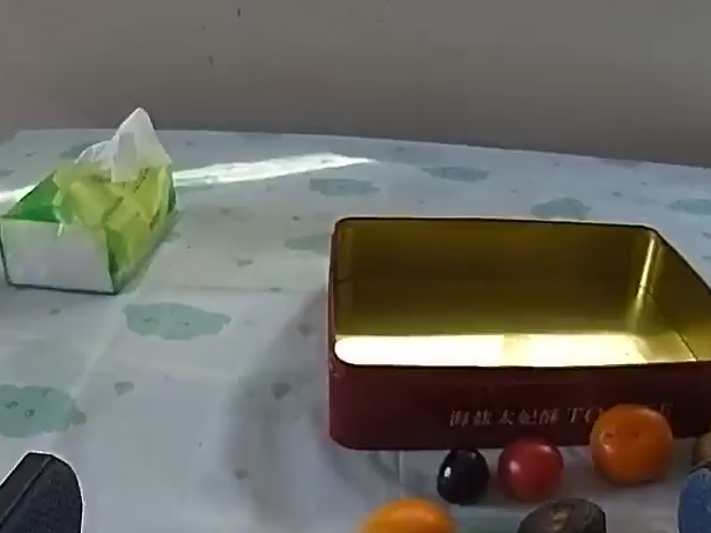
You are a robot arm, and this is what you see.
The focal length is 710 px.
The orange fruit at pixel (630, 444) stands 2.8 cm high.
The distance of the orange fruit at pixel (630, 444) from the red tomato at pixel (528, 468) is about 5.4 cm.
